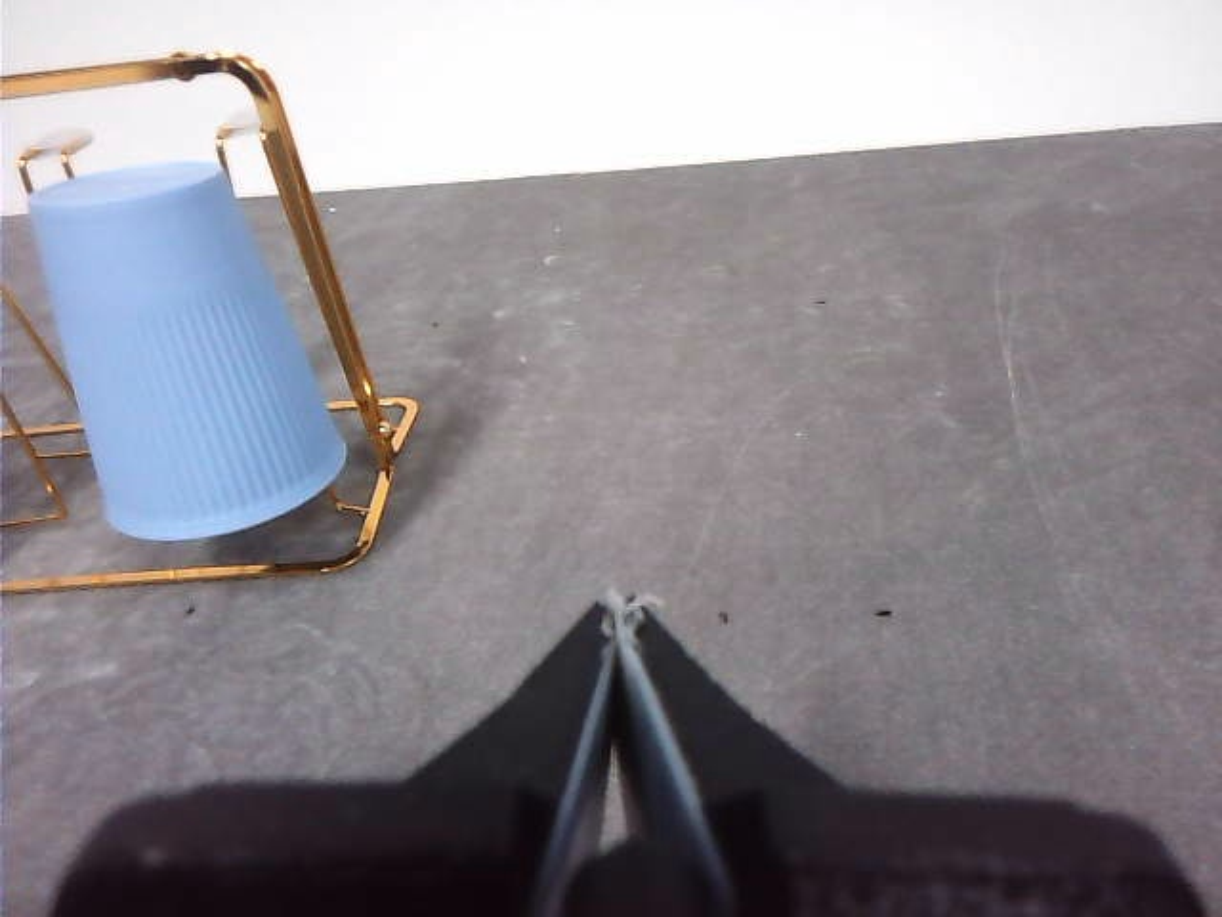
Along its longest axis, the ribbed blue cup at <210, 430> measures 11.5cm.
